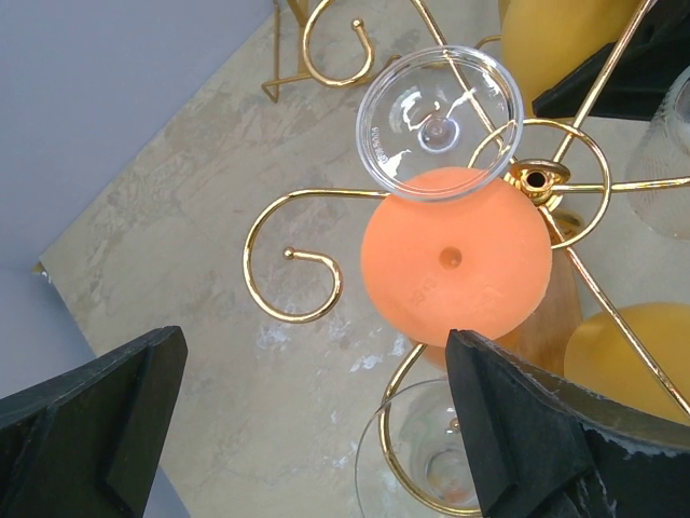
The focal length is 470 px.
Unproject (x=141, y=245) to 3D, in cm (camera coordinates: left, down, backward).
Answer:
(28.2, -1.9, -63.8)

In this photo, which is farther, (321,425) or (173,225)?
(173,225)

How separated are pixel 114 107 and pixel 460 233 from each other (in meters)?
0.565

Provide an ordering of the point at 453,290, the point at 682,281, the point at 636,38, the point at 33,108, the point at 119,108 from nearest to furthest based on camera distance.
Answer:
the point at 453,290, the point at 636,38, the point at 682,281, the point at 33,108, the point at 119,108

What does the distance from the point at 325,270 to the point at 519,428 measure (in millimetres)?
467

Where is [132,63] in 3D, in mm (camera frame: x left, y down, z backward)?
(265, -243, -570)

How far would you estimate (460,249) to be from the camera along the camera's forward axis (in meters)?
0.193

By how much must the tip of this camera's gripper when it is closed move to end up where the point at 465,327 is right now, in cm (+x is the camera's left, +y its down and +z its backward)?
(-5.7, 0.2, -3.5)

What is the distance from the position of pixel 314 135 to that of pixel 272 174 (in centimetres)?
7.3

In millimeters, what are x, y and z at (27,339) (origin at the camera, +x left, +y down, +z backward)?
(417, 105, -597)

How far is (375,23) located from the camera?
1.953ft

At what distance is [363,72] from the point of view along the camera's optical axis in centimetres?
57.7

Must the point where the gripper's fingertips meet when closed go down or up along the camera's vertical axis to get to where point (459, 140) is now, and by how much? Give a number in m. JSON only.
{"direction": "up", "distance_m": 0.075}

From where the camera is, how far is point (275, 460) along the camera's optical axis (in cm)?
53.2

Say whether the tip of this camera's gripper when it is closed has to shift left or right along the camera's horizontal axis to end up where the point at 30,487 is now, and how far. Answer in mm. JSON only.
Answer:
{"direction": "left", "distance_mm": 39}

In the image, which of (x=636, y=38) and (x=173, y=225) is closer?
(x=636, y=38)

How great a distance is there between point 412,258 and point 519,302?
0.045 metres

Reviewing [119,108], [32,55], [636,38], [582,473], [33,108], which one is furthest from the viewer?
[119,108]

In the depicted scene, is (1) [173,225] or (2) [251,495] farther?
(1) [173,225]

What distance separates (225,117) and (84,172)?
211mm

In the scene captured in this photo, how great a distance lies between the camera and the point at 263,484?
0.530 m

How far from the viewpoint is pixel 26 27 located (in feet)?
1.538

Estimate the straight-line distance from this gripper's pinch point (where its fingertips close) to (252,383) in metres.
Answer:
0.438

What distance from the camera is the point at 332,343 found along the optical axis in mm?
537

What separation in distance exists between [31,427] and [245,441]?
51.3 centimetres

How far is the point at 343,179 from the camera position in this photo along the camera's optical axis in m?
0.569

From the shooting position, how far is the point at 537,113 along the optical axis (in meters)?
0.284
